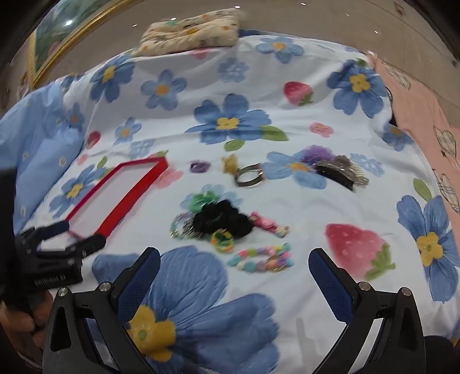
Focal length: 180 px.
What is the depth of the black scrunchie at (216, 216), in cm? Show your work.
Real span ~ 8.7 cm
Edge pixels: (195, 214), (252, 222)
Span in pixels = sqrt((252 - 195)**2 + (222 - 214)**2) = 58 px
Depth = focal length * real span / span in pixels = 180 * 8.7 / 58 = 27.0 cm
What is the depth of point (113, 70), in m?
0.465
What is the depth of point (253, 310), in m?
0.149
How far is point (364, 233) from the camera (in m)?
0.209
